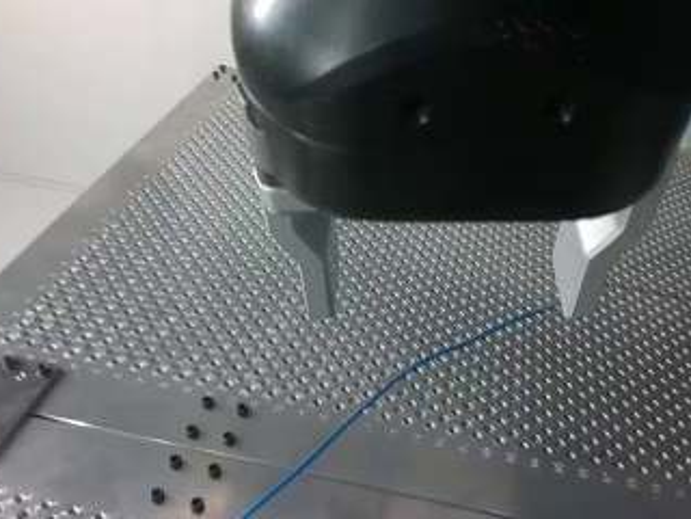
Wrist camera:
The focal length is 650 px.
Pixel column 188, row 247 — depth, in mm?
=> It's about 726 mm away.
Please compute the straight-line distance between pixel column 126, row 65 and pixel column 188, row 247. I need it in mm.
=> It's about 1150 mm.
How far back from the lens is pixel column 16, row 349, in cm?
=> Somewhere near 59.6 cm.
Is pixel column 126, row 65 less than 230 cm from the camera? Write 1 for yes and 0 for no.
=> 1
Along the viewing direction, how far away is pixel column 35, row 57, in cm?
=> Roughly 176.9 cm from the viewpoint.
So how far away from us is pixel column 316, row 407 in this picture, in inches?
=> It's 22.1 in away.
